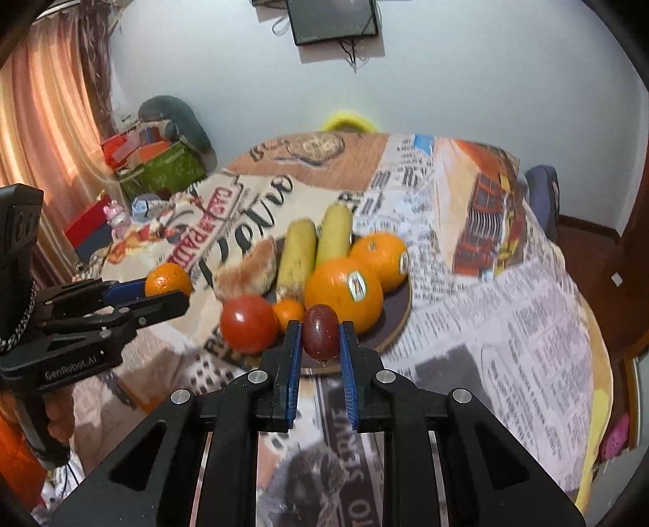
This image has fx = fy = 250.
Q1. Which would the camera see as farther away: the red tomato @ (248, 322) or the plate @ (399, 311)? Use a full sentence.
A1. Between the red tomato @ (248, 322) and the plate @ (399, 311), the one lying at greater depth is the plate.

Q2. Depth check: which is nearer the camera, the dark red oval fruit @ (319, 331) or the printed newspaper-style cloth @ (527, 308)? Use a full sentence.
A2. In the depth comparison of the dark red oval fruit @ (319, 331) and the printed newspaper-style cloth @ (527, 308), the closer one is the dark red oval fruit.

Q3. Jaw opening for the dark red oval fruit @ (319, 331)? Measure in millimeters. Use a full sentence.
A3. To fit around the dark red oval fruit @ (319, 331), the fingers should spread 17 mm.

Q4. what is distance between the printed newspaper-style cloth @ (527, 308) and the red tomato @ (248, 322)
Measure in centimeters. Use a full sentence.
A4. In the real scene, the printed newspaper-style cloth @ (527, 308) and the red tomato @ (248, 322) are separated by 28 cm, point to point.

